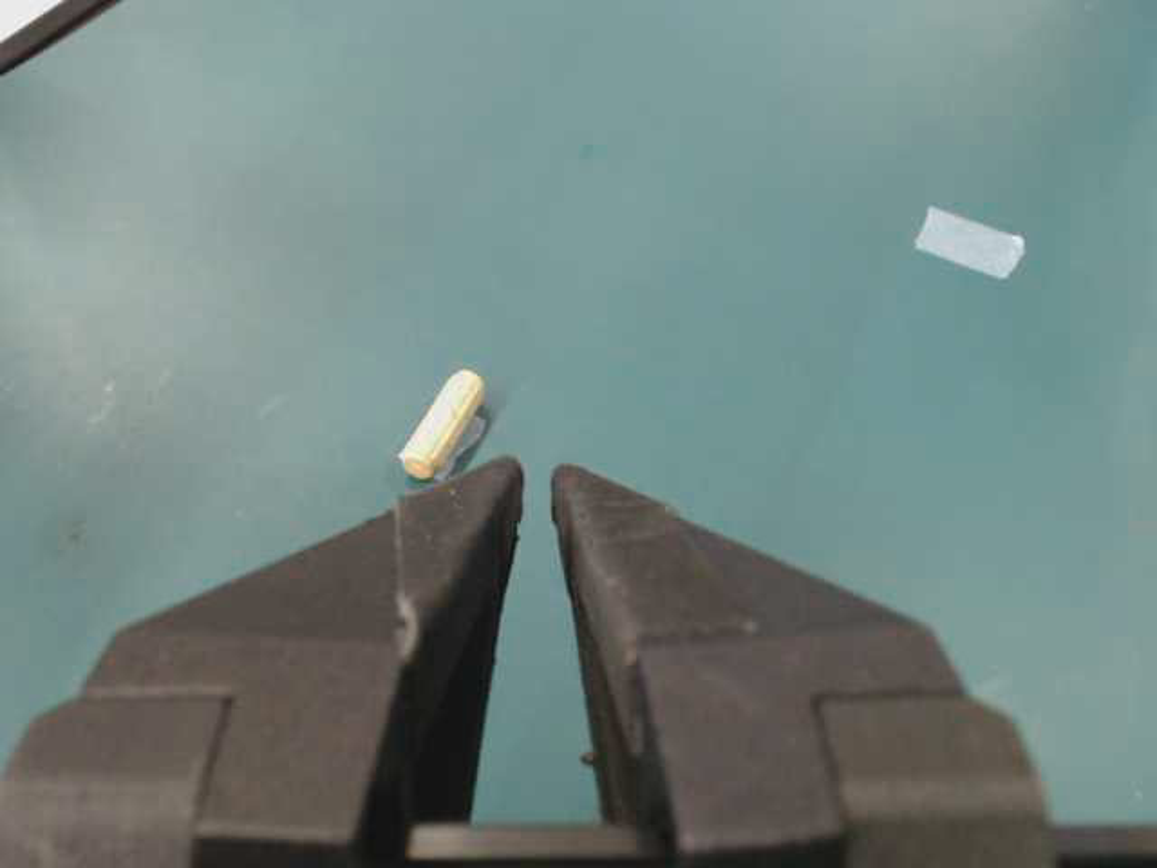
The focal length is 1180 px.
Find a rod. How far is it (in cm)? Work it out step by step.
Location: (443, 424)
Edges: (424, 415), (476, 449)
Size in the image = sqrt((476 - 424)^2 + (449 - 415)^2) = 62 px
Real size: about 1.3 cm
Depth = focal length * real size / size in the image = 1180 * 1.3 / 62 = 24.7 cm
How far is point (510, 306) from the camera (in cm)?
25.8
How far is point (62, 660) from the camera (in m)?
0.196
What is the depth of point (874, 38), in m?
0.341
